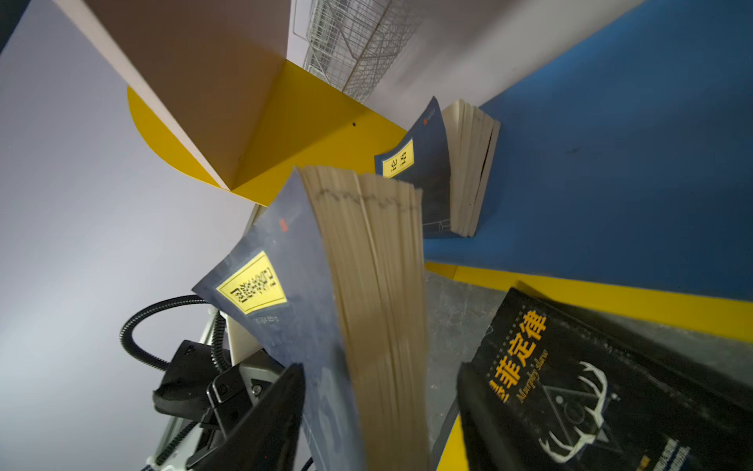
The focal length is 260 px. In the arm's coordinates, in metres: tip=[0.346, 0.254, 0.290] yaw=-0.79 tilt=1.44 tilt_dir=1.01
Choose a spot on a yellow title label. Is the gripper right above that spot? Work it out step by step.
Yellow title label: at (252, 288)
Where the gripper would land: (703, 451)
Gap right in the image ≈ -0.040 m
Gap up in the image ≈ 0.044 m
Image right, in the arm's axes = (cos(yaw), sin(yaw)) = (cos(-0.79), sin(-0.79)) = (0.704, -0.710)
Image up, in the arm's axes = (-sin(yaw), cos(yaw)) = (0.710, 0.704)
Move = gap right × image right + gap up × image up = -0.040 × (0.704, -0.710) + 0.044 × (0.710, 0.704) = (0.003, 0.059) m
Goal = tip + move = (0.346, 0.254) + (0.003, 0.059) = (0.349, 0.313) m
Length of the move = √(0.003² + 0.059²) = 0.059 m
Lined up (within 0.02 m)? 0.059 ≥ 0.02, so no
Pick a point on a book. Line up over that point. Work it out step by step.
Book: at (443, 156)
Where the gripper would land: (703, 451)
Gap right in the image ≈ 0.008 m (measured in the arm's xy plane; from this camera angle, the point appears left of the landing spot)
Gap up in the image ≈ 0.213 m
Image right, in the arm's axes = (cos(yaw), sin(yaw)) = (cos(-0.79), sin(-0.79)) = (0.704, -0.710)
Image up, in the arm's axes = (-sin(yaw), cos(yaw)) = (0.710, 0.704)
Move = gap right × image right + gap up × image up = 0.008 × (0.704, -0.710) + 0.213 × (0.710, 0.704) = (0.157, 0.144) m
Goal = tip + move = (0.346, 0.254) + (0.157, 0.144) = (0.503, 0.398) m
Length of the move = √(0.157² + 0.144²) = 0.213 m
Lined up before moving (within 0.02 m)? 0.213 ≥ 0.02, so no
